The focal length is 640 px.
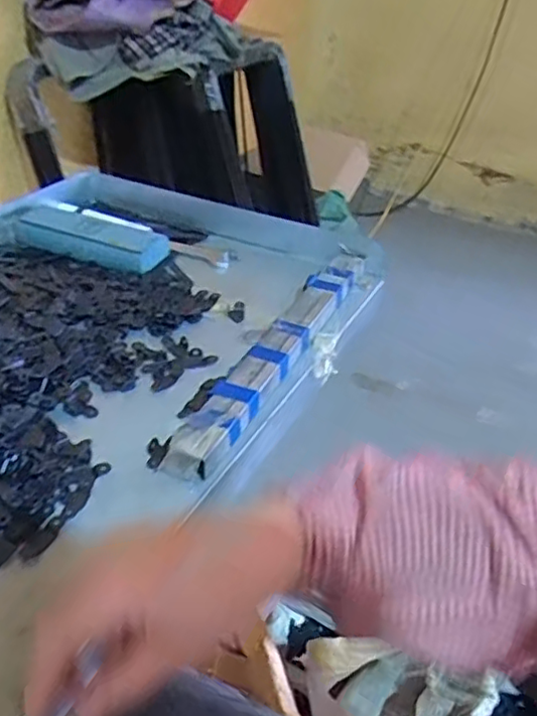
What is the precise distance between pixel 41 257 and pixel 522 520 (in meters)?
0.545

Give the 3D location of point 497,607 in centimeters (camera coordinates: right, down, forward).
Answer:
(11.7, 12.8, 32.6)

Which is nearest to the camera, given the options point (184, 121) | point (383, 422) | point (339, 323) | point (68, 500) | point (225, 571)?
point (225, 571)

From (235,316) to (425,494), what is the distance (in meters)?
0.322

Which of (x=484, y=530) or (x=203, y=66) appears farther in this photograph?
(x=203, y=66)

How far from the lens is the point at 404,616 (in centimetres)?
32.3

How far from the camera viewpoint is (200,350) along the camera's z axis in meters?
0.551

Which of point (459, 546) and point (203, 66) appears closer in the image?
point (459, 546)

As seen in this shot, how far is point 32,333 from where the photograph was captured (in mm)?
549

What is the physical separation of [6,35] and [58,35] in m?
0.112

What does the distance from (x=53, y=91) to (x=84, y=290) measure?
125.8cm

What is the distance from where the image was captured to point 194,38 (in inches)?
58.42

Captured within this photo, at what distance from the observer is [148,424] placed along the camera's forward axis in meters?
0.477

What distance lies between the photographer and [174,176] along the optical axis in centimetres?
170.5

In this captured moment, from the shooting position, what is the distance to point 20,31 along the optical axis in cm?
145.0

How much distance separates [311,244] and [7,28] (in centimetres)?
113.7

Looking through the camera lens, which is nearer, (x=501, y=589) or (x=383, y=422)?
(x=501, y=589)

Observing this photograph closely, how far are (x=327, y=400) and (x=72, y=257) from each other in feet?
4.206

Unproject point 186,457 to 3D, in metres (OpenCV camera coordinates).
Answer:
(-0.055, 0.067, 0.427)

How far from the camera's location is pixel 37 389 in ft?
1.577

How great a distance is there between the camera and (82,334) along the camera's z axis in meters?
0.561

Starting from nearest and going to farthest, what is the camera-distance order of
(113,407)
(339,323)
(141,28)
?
1. (113,407)
2. (339,323)
3. (141,28)

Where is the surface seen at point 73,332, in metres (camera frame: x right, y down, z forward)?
(-0.172, -0.022, 0.561)
